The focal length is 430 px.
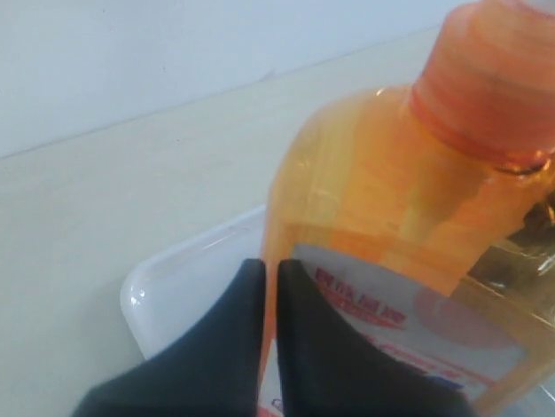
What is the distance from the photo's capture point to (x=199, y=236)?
14.69 inches

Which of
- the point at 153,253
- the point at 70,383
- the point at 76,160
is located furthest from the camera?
the point at 76,160

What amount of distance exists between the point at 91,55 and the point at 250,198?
0.640 ft

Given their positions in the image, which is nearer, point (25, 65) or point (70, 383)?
point (70, 383)

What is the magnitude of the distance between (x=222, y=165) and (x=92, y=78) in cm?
14.7

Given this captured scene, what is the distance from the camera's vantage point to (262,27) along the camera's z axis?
50.0 centimetres

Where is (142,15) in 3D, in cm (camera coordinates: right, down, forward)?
(-12.5, -17.9, 40.1)

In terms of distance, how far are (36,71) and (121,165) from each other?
0.109 m

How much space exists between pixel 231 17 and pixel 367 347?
0.452m

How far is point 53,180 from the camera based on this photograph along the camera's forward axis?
0.415m

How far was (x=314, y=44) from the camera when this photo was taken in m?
0.571

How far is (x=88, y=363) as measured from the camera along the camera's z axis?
0.980 feet

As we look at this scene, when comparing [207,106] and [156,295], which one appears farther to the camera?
[207,106]

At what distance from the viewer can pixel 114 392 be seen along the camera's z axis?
0.061m

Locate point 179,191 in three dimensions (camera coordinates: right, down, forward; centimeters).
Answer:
(-9.3, -1.7, 41.5)

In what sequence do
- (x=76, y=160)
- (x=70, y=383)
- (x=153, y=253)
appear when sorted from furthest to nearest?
(x=76, y=160), (x=153, y=253), (x=70, y=383)

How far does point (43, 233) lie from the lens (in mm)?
372

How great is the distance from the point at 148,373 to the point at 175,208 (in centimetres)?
34.0

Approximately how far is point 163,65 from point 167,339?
0.919ft

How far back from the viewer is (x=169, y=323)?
322 millimetres

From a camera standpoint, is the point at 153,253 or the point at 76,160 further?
the point at 76,160

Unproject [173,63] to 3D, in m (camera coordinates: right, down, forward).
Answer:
(-0.110, -0.153, 0.456)

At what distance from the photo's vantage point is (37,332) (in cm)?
31.2
